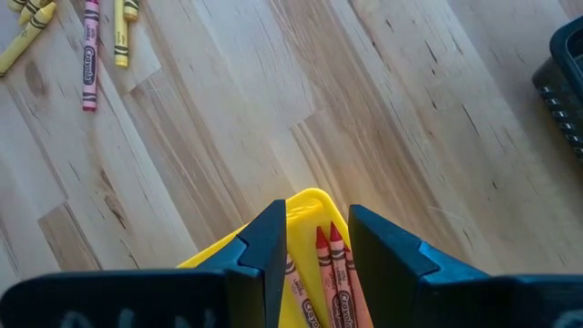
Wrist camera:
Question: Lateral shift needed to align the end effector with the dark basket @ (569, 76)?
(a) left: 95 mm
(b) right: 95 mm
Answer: b

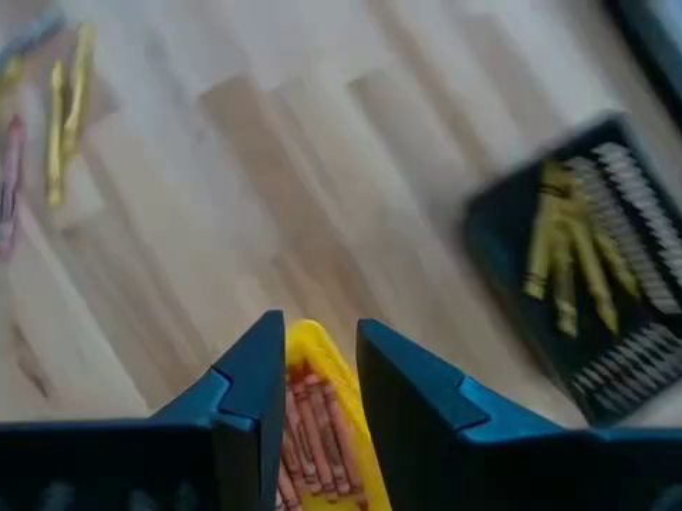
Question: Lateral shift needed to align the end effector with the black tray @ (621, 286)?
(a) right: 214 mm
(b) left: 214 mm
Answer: a

